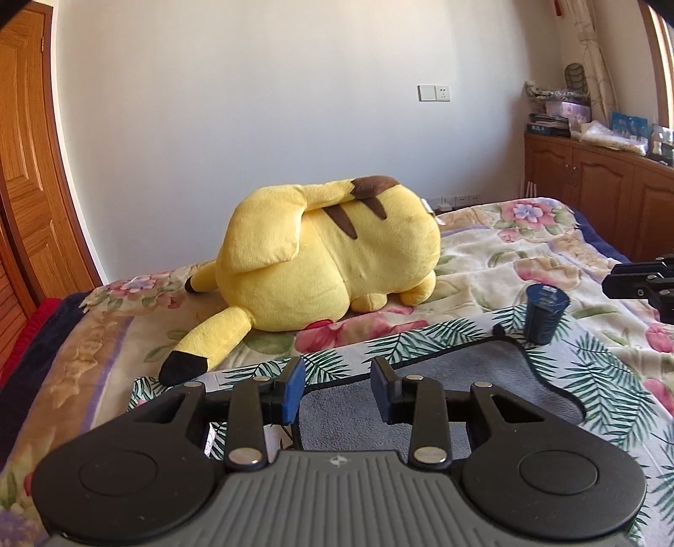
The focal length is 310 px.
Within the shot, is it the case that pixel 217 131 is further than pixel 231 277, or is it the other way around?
pixel 217 131

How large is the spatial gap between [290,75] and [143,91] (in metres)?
0.707

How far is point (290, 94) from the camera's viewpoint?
119.5cm

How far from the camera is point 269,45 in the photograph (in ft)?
3.462

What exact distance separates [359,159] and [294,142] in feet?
1.042

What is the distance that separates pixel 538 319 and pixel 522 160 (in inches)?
63.40

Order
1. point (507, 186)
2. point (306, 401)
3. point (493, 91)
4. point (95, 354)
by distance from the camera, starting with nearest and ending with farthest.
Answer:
point (306, 401) → point (95, 354) → point (493, 91) → point (507, 186)

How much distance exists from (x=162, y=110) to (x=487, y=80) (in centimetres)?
163.5

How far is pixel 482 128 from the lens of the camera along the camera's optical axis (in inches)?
54.61

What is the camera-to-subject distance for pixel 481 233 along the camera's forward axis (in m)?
0.738

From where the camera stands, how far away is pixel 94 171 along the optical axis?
3.752 feet

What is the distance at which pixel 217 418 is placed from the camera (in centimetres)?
9.1

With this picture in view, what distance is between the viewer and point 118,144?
1.120 metres

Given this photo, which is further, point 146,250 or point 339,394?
point 146,250

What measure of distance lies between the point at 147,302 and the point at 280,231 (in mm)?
409

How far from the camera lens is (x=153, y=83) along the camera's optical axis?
1.021 m

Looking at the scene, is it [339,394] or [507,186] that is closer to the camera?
[339,394]

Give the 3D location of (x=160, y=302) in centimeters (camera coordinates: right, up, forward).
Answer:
(-40.1, -2.5, 61.8)

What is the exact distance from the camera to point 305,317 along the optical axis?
1.578 ft

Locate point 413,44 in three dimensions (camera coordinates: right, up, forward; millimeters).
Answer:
(354, 1193, 1134)

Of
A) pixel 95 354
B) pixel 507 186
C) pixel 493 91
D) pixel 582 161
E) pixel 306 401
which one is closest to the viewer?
pixel 306 401

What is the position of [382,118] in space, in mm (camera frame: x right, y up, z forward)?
(200, 817, 1317)

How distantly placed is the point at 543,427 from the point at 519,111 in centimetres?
191.9
